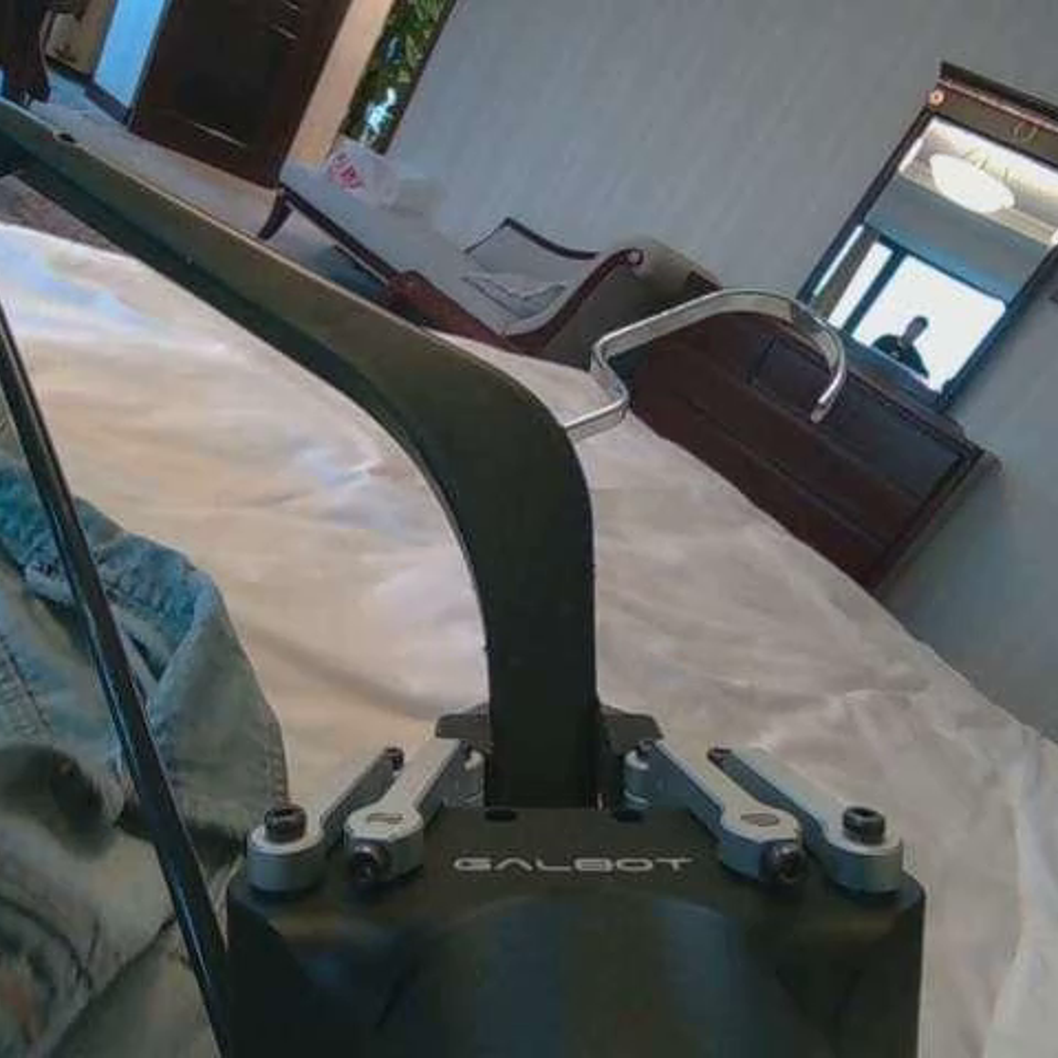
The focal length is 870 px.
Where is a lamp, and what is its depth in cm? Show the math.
Position in the image: (959, 177)
Edge pixels: (928, 165), (1011, 206)
Size in the image = √((1011 − 928)² + (206 − 165)²) = 93 px
True size ≈ 31.7 cm
Depth = focal length × true size ÷ size in the image = 870 × 31.7 ÷ 93 = 296.5 cm
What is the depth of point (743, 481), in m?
3.020
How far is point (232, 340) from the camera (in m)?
0.843
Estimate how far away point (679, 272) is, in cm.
309.1
